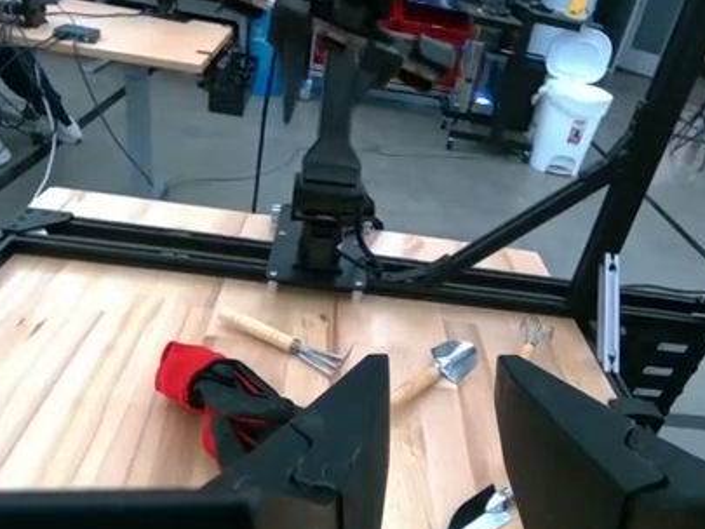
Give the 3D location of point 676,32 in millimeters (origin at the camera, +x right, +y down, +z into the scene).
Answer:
(348, -250, 587)

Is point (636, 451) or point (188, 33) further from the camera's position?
point (188, 33)

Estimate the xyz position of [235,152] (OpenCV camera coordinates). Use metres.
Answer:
(-0.662, -0.641, 3.319)

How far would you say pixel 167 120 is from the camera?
11.669 feet

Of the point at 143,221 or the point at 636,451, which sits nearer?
the point at 636,451

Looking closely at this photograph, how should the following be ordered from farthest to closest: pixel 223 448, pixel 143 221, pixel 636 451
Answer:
pixel 143 221, pixel 223 448, pixel 636 451

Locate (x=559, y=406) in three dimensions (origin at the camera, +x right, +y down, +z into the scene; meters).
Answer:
(0.030, 0.020, 0.078)

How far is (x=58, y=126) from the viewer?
2938 mm

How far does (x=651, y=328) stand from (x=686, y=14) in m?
0.41

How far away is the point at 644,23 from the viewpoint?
4.89m

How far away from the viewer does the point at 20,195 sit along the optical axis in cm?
255.6

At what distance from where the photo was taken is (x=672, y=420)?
1.89m

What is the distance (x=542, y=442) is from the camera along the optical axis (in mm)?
77

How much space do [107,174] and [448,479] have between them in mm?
2697

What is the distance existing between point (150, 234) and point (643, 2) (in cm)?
527.3

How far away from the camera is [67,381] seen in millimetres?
538

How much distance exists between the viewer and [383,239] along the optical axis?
0.88m

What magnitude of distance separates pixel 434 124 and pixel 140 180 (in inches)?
102.16

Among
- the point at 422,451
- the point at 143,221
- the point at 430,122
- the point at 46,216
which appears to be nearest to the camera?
the point at 422,451

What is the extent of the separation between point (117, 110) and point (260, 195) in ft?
3.93

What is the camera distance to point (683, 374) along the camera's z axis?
0.80 metres

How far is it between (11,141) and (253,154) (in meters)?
1.21
